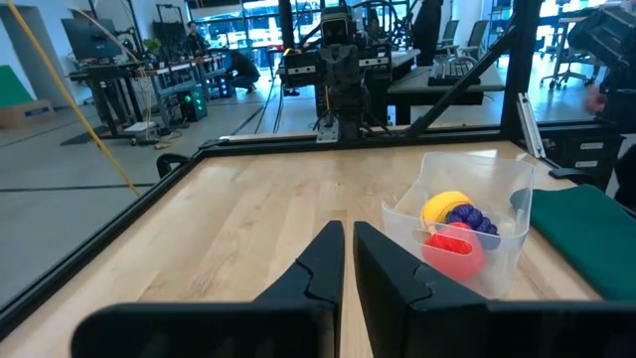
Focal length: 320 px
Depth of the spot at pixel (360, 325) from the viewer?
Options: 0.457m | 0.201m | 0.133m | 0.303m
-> 0.303m
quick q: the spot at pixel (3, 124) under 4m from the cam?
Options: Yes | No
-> No
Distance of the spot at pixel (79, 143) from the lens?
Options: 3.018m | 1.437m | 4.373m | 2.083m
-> 4.373m
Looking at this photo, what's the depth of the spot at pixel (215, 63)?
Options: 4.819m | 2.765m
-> 4.819m
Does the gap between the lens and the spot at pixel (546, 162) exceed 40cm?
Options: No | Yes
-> Yes
